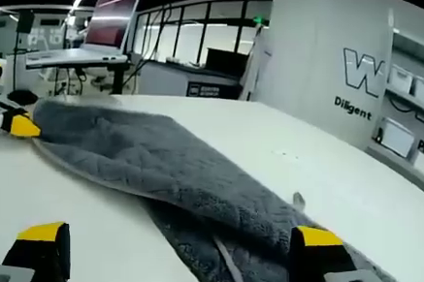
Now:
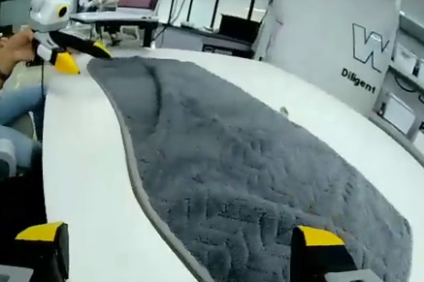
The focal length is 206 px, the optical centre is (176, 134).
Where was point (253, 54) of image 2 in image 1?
[241, 89]
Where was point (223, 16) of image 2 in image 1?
[209, 50]
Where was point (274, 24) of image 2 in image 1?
[262, 56]
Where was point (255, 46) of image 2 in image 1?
[243, 80]
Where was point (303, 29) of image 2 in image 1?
[292, 59]
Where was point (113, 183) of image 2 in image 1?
out of view
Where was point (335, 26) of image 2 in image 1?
[325, 53]
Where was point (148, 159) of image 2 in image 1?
out of view
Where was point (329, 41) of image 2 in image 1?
[320, 69]
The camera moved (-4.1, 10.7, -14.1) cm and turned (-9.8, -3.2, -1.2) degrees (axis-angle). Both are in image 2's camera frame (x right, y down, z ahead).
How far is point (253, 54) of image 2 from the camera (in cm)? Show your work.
Same point in image 1: (241, 89)
Lens distortion: too large to triangulate
Depth ≈ 257.5 cm
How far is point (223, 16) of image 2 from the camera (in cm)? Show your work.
Same point in image 1: (209, 50)
Lens distortion: too large to triangulate
Depth ≈ 378.4 cm
